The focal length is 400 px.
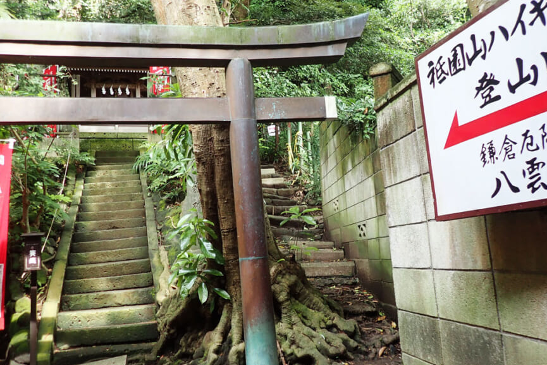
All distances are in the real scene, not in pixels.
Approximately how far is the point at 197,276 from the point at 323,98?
9.17 ft

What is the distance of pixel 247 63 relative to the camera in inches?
153

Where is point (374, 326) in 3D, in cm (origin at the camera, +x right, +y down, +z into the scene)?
(143, 204, 574)

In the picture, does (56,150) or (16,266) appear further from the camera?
(56,150)

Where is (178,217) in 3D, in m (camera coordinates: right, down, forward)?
(-2.04, 0.75, 8.51)

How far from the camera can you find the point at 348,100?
7.96m

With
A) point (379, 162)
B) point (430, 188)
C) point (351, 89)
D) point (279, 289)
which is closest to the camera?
point (430, 188)

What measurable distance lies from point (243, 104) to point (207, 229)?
5.87ft

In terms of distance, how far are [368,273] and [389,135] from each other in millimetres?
3722

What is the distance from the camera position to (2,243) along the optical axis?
529cm

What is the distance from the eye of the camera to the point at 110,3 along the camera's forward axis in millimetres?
11736

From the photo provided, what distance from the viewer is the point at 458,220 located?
2.90 m

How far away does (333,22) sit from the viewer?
13.1 feet

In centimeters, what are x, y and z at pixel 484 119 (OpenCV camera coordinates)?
(124, -37, 240)

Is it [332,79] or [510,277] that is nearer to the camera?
[510,277]

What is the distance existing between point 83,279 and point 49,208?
74.9 inches

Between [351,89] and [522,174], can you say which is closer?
[522,174]

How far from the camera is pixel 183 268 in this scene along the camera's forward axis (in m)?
4.98

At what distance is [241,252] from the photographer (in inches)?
143

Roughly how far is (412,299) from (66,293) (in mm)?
6034

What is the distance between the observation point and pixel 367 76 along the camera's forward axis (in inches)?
491

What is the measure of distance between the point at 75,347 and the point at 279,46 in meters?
5.30

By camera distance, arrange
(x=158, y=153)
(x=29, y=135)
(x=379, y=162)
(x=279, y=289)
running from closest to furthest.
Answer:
(x=279, y=289)
(x=379, y=162)
(x=29, y=135)
(x=158, y=153)
